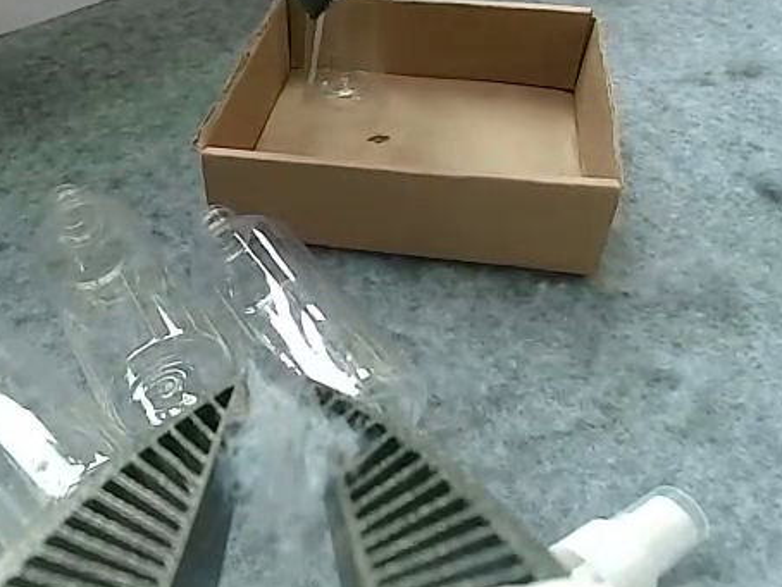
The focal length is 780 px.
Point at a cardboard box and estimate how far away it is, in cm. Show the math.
Position in the image: (412, 219)
Edge pixels: (220, 101), (617, 145)
Apparent size = sqrt((617 - 220)^2 + (145 - 101)^2) = 399 px
Actual size ≈ 15.8 cm
Depth = focal length * actual size / apparent size = 780 * 15.8 / 399 = 30.9 cm
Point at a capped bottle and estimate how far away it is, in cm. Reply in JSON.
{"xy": [335, 76], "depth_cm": 41.0}
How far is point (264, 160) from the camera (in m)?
0.285
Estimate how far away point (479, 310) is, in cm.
28.3
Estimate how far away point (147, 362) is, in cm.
26.9
